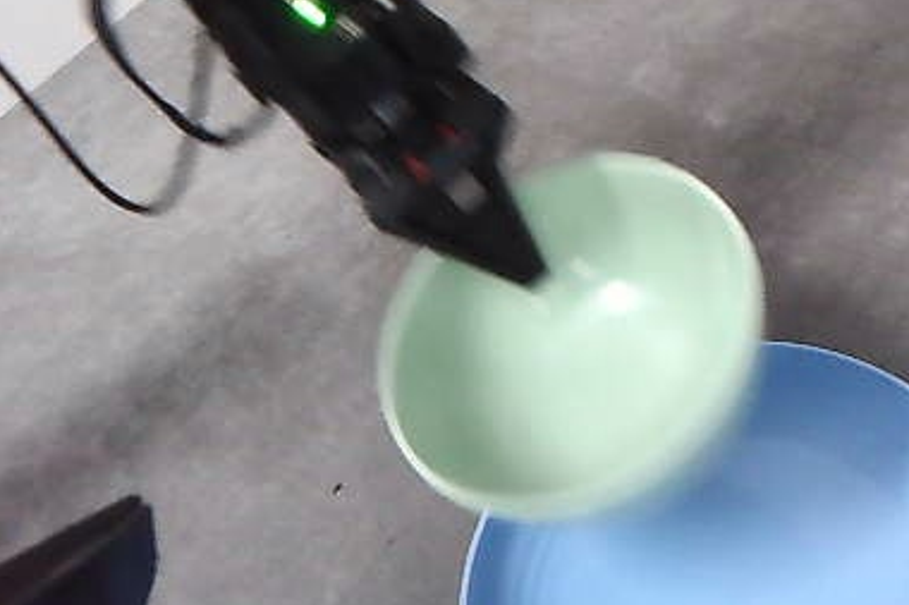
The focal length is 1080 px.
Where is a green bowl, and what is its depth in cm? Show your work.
Position in the image: (560, 398)
Endpoints: (412, 465), (741, 225)
Apparent size = √((741 - 412)² + (465 - 225)²) = 407 px
True size ≈ 13.7 cm
Distance from the camera = focal length · true size / apparent size = 1080 · 13.7 / 407 = 36.4 cm
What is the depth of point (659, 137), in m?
0.570
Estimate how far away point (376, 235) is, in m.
0.587
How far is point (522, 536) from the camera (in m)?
0.421
